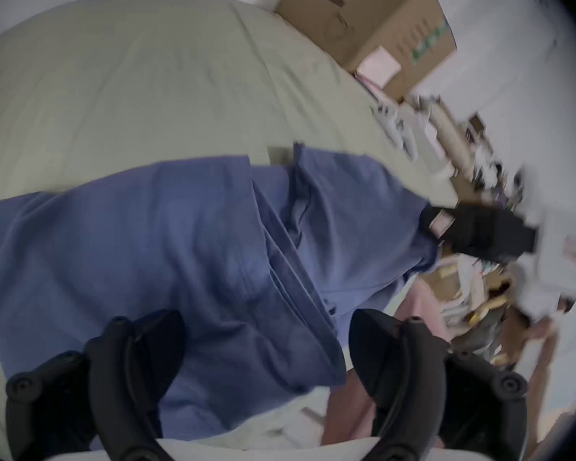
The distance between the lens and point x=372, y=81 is 649 mm.
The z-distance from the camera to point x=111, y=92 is 120 mm.
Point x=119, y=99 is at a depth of 124 mm.
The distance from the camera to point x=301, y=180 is 171 mm.
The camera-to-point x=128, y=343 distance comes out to 50 mm.
